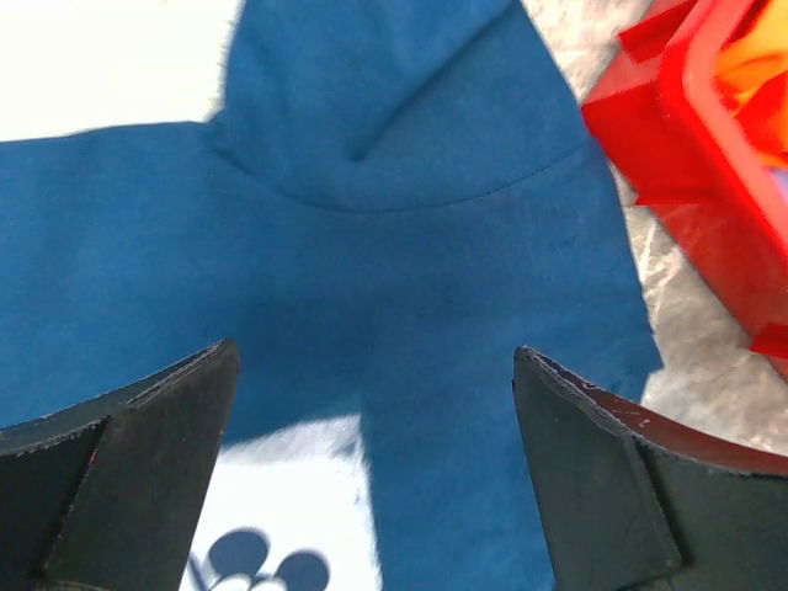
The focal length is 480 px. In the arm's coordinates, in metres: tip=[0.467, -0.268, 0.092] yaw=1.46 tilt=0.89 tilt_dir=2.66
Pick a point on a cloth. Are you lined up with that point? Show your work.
Cloth: at (392, 212)
Going straight down, the gripper lands at: (317, 328)
Error right in the picture ≈ 0.034 m
Error up in the picture ≈ 0.051 m
Picture right, in the arm's axes = (cos(yaw), sin(yaw)) = (cos(1.46), sin(1.46)) = (0.111, 0.994)
Picture up, in the arm's axes = (-sin(yaw), cos(yaw)) = (-0.994, 0.111)
Move = error right × picture right + error up × picture up = 0.034 × (0.111, 0.994) + 0.051 × (-0.994, 0.111) = (-0.047, 0.039) m
Goal = tip + move = (0.467, -0.268) + (-0.047, 0.039) = (0.420, -0.229) m
Length of the move = √((-0.047)² + 0.039²) = 0.061 m
Lined up (within 0.02 m)? 0.061 ≥ 0.02, so no
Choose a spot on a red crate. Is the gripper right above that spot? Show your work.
Red crate: at (677, 129)
Going straight down, the gripper lands at: (317, 328)
Error right in the picture ≈ 0.129 m
Error up in the picture ≈ 0.083 m
Picture right, in the arm's axes = (cos(yaw), sin(yaw)) = (cos(1.46), sin(1.46)) = (0.111, 0.994)
Picture up, in the arm's axes = (-sin(yaw), cos(yaw)) = (-0.994, 0.111)
Move = error right × picture right + error up × picture up = 0.129 × (0.111, 0.994) + 0.083 × (-0.994, 0.111) = (-0.068, 0.137) m
Goal = tip + move = (0.467, -0.268) + (-0.068, 0.137) = (0.399, -0.131) m
Length of the move = √((-0.068)² + 0.137²) = 0.153 m
Lined up (within 0.02 m)? 0.153 ≥ 0.02, so no
